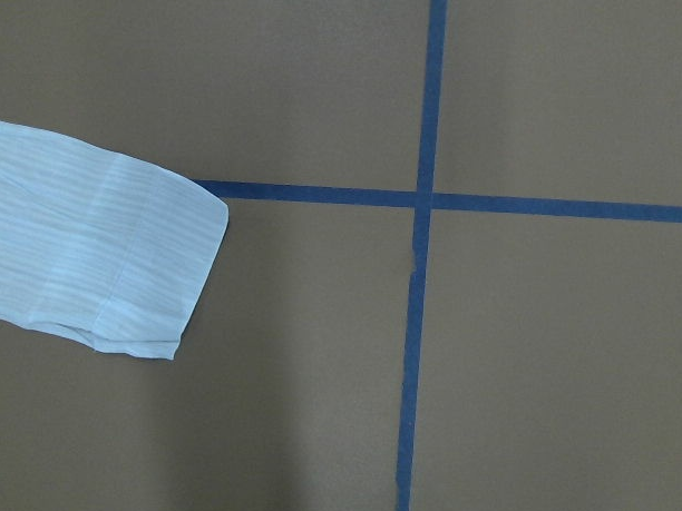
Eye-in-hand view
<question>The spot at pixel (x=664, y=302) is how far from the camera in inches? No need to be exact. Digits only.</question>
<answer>13</answer>
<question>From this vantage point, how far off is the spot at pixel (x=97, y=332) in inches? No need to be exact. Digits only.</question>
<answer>12</answer>
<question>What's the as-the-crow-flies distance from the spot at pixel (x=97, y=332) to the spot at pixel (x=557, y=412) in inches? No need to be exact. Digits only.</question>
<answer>11</answer>
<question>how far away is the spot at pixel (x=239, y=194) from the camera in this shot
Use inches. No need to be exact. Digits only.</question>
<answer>12</answer>
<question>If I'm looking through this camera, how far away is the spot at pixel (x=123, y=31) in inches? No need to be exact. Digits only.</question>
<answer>12</answer>
